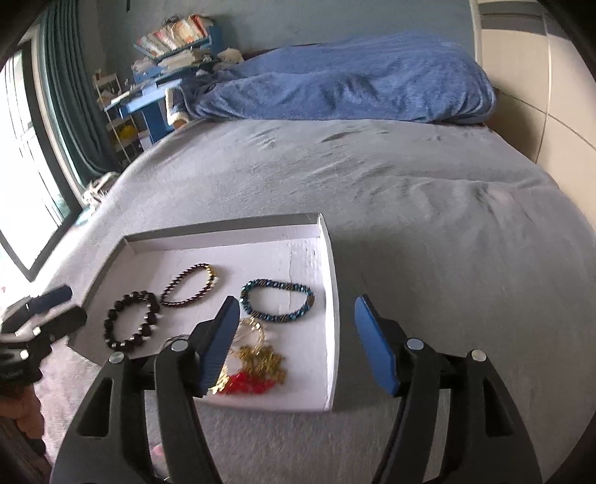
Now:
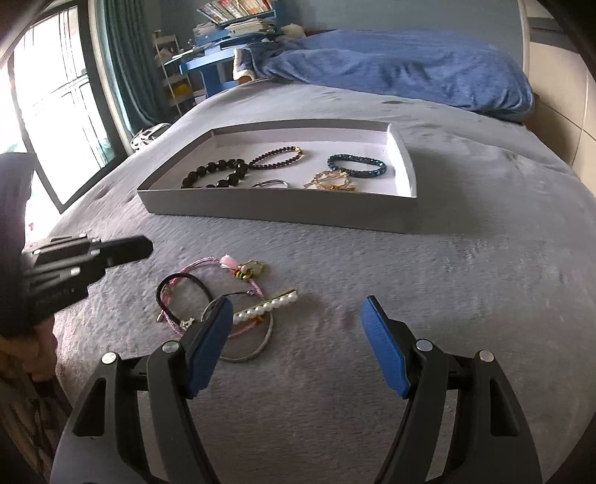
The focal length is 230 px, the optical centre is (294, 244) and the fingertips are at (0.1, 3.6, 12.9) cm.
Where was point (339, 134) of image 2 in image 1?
[259, 234]
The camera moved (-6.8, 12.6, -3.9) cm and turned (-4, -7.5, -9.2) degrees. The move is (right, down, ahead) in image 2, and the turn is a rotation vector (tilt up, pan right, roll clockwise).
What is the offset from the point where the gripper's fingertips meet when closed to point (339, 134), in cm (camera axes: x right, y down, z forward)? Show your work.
In image 1: (259, 234)
Lens distortion: too large to triangulate
Estimated depth ≈ 30.1 cm
Right of the camera ≈ 6.4 cm
Down from the camera ≈ -15.9 cm
Offset = (right, down, depth) − fingertips = (6.4, -15.9, 30.1) − (0.1, 3.6, 12.9) = (6.3, -19.5, 17.2) cm
Would closing now pinch that exact spot? no
